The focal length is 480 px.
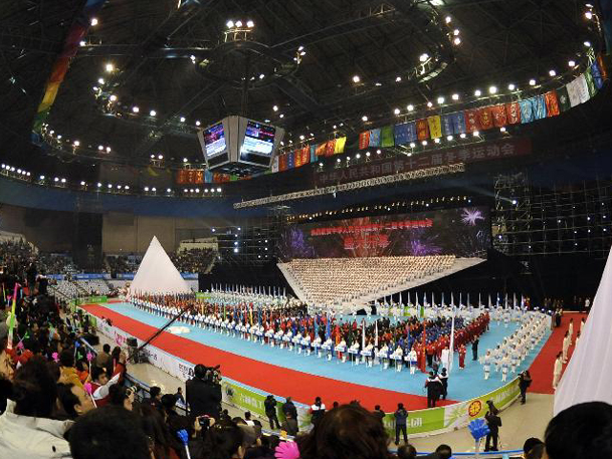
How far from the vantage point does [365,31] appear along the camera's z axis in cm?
3211

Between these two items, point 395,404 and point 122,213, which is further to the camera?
point 122,213

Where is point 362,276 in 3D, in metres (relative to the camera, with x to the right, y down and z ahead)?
(4.41, 3.67, 37.17)

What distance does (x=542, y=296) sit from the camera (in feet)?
103

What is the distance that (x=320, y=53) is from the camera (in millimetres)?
35736

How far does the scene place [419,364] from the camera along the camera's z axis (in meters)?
16.3

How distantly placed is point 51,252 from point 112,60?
29.7 meters

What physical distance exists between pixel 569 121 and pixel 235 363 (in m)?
30.0

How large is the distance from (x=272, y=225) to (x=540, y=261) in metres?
27.4

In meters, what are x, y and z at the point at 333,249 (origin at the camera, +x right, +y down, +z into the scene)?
(2.55, 1.85, 44.18)

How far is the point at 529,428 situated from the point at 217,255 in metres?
48.4

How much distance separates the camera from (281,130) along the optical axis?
27.9m

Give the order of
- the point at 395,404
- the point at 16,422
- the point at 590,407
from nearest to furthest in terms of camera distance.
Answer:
the point at 590,407 → the point at 16,422 → the point at 395,404

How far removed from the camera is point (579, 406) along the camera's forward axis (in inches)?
62.8

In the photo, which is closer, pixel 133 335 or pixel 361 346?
pixel 361 346

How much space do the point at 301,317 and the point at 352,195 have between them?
27565 mm

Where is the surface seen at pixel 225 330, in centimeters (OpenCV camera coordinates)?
(-432, 555, 2686)

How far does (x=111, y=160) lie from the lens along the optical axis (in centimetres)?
5250

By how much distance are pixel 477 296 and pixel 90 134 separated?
136 ft

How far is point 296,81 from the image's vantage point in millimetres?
36088

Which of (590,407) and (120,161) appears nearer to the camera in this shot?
(590,407)

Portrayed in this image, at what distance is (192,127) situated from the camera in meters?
46.3

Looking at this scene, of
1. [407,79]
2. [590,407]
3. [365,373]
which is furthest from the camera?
[407,79]
